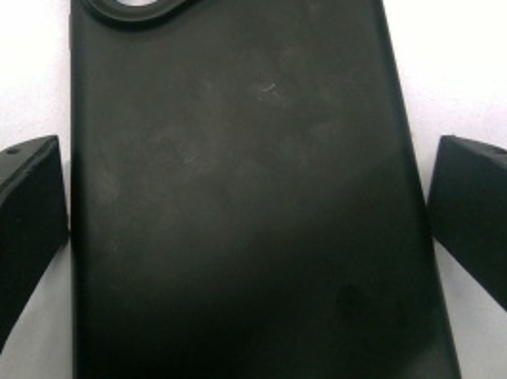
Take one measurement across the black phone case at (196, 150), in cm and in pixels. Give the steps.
Actual span ≈ 7.0 cm
Endpoints: (73, 150), (412, 150)
Apparent span = 412 − 73 = 339 px
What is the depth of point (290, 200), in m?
0.080
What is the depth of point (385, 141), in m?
0.091
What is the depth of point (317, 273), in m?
0.078
